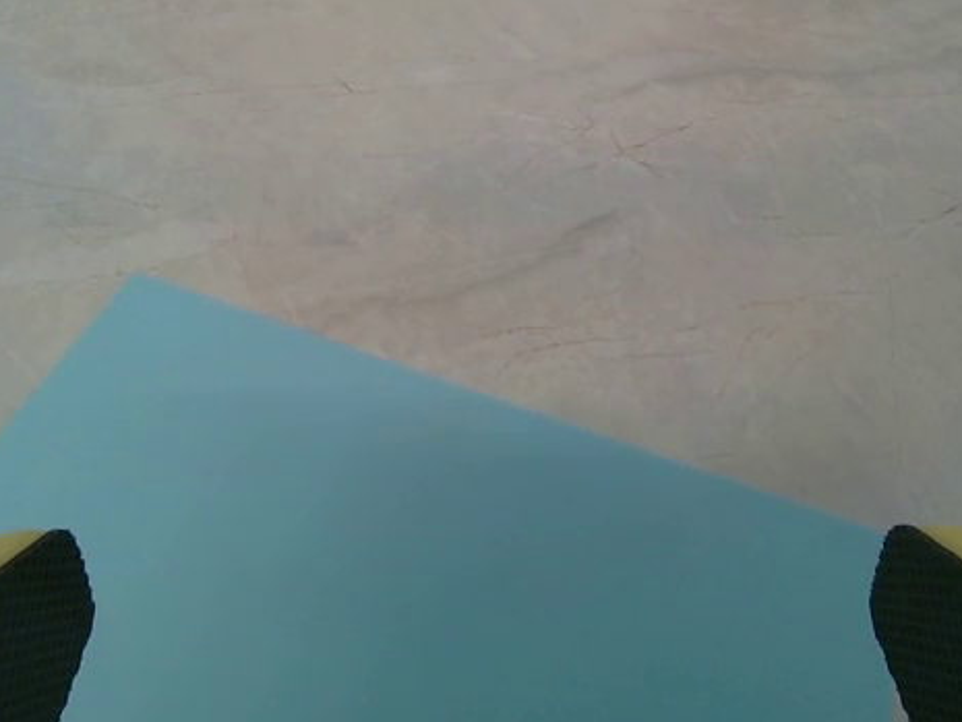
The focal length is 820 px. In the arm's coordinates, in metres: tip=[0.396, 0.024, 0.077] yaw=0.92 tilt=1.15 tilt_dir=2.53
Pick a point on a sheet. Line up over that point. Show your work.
Sheet: at (437, 572)
Where the gripper would land: (511, 701)
Error right in the picture ≈ -0.014 m
Error up in the picture ≈ 0.023 m
Picture right, in the arm's axes = (cos(yaw), sin(yaw)) = (cos(0.92), sin(0.92)) = (0.606, 0.796)
Picture up, in the arm's axes = (-sin(yaw), cos(yaw)) = (-0.796, 0.606)
Move = error right * picture right + error up * picture up = -0.014 * (0.606, 0.796) + 0.023 * (-0.796, 0.606) = (-0.027, 0.003) m
Goal = tip + move = (0.396, 0.024) + (-0.027, 0.003) = (0.369, 0.027) m
Length of the move = sqrt((-0.027)^2 + 0.003^2) = 0.027 m
Lined up to begin with (within 0.02 m)? 0.027 >= 0.02, so no
